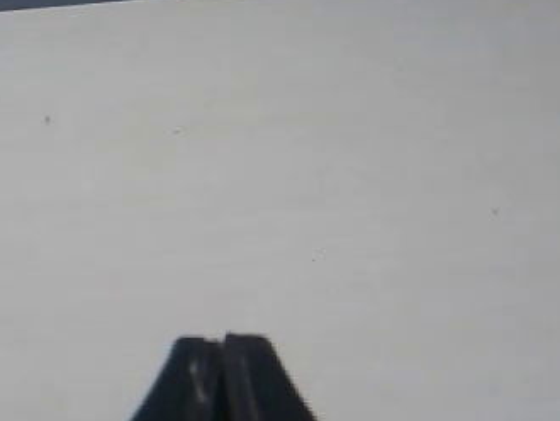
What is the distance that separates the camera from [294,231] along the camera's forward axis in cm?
42.6

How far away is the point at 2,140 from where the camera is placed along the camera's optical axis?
501mm

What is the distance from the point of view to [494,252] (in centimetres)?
41.0

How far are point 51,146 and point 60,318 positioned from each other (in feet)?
0.487

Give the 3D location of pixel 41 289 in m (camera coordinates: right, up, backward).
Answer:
(-0.114, -0.038, -0.395)

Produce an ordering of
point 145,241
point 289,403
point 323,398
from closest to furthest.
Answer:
point 289,403 < point 323,398 < point 145,241

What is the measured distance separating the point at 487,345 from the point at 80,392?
0.172 meters

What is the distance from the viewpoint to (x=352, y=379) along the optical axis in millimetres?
349

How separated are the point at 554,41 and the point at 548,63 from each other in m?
0.032

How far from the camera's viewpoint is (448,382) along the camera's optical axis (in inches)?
13.69

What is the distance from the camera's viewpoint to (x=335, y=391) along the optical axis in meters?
0.345

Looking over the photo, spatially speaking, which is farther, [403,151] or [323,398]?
[403,151]

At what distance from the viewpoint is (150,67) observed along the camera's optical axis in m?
0.570

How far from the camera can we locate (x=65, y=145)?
0.495 m

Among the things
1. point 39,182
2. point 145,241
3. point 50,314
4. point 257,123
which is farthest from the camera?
point 257,123

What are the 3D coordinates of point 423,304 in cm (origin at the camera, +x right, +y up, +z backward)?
(6.4, -4.2, -38.3)

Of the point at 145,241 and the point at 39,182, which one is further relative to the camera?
the point at 39,182

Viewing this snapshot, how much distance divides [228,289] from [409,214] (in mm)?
106

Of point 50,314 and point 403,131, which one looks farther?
point 403,131

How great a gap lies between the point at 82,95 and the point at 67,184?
99 mm

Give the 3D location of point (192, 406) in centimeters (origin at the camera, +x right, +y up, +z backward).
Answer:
(-1.0, -2.2, -9.4)

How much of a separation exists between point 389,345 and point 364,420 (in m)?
0.042

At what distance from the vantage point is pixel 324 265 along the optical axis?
1.328ft
